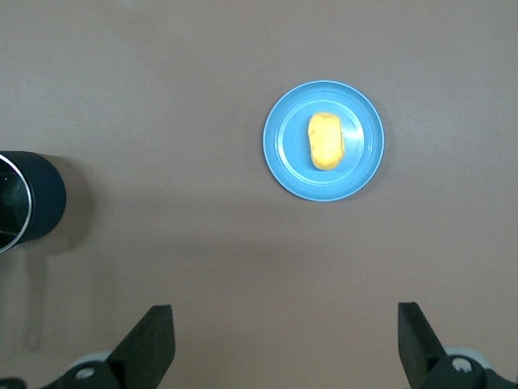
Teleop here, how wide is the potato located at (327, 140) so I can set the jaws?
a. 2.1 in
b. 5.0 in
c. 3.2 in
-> a. 2.1 in
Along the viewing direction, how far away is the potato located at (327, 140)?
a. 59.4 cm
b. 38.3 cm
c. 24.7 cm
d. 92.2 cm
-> a. 59.4 cm
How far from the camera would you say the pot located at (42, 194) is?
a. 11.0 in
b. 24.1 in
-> b. 24.1 in
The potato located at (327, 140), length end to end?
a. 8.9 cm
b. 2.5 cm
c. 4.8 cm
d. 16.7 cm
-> a. 8.9 cm
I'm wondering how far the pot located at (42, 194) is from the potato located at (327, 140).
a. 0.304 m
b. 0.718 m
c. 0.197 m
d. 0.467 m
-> d. 0.467 m
